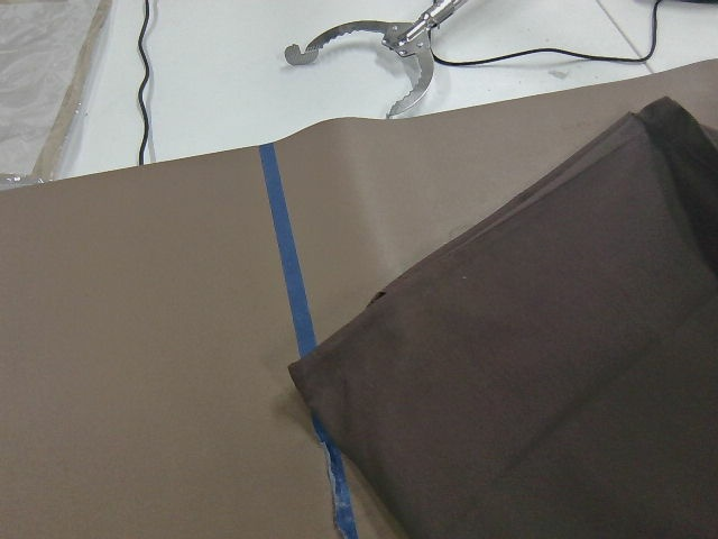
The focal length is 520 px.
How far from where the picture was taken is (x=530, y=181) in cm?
34.0

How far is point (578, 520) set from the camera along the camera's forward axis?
0.24m

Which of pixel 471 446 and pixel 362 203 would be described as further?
pixel 362 203

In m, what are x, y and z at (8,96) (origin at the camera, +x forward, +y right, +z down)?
(0.514, -0.348, -0.175)

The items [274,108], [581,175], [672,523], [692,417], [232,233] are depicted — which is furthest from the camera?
[274,108]

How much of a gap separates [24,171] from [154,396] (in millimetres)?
312

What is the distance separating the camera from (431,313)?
0.29 m

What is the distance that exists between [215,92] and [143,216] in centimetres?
25.3

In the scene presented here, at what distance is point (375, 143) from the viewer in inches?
13.98

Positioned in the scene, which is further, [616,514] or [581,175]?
[581,175]

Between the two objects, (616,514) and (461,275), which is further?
(461,275)

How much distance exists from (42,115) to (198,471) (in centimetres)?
41.7

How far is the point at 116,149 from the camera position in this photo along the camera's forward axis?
1.620 feet

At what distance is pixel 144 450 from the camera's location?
0.26m

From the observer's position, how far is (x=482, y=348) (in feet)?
0.93

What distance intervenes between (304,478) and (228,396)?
0.06 m

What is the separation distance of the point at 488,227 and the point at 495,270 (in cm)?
3.0

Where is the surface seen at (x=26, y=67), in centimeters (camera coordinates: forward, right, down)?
(53.4, -34.3, -21.1)

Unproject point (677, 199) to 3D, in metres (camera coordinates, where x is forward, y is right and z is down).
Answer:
(0.333, 0.203, -0.047)

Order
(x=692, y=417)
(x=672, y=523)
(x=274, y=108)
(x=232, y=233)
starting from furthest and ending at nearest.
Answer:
(x=274, y=108), (x=232, y=233), (x=692, y=417), (x=672, y=523)

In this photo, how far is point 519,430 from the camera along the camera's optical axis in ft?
0.86

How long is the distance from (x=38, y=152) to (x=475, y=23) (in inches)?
18.53

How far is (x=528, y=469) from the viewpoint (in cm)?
25.2
